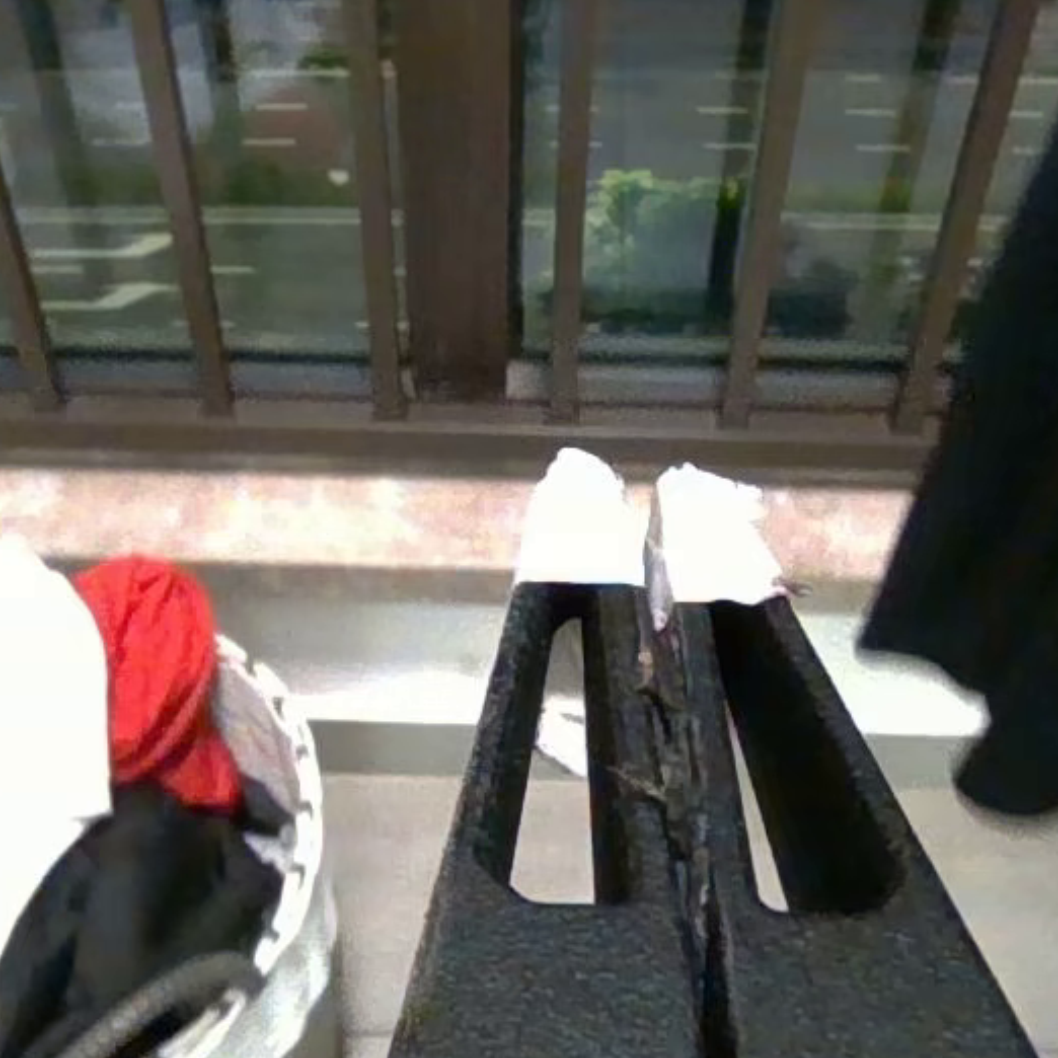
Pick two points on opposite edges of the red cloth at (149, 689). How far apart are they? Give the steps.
Actual size ≈ 6.2 cm
Endpoints: (110, 698), (213, 677)
Size in pixels = √((213 − 110)² + (698 − 677)²) = 105 px
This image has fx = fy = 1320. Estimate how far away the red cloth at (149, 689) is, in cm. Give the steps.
Distance = focal length × actual size ÷ size in pixels = 1320 × 6.2 ÷ 105 = 77.9 cm
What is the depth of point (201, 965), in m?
0.606
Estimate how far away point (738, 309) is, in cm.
89.7
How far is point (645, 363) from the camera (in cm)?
98.8
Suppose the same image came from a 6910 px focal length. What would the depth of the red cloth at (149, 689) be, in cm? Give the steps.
Distance = focal length × actual size ÷ size in pixels = 6910 × 6.2 ÷ 105 = 408.0 cm
